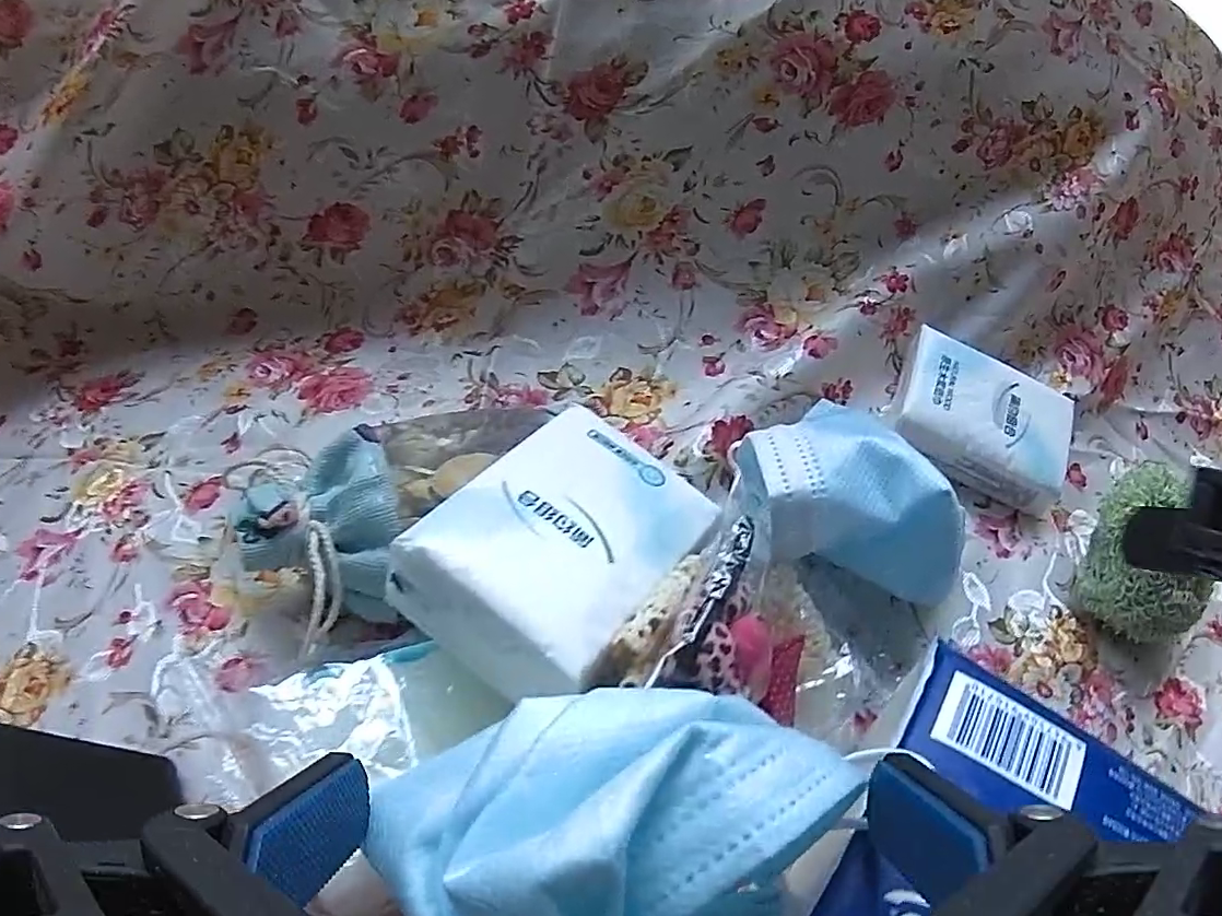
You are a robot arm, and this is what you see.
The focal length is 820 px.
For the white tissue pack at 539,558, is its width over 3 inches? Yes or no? no
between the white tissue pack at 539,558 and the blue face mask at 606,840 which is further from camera the white tissue pack
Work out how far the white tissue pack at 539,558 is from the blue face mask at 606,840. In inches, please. 3.4 inches
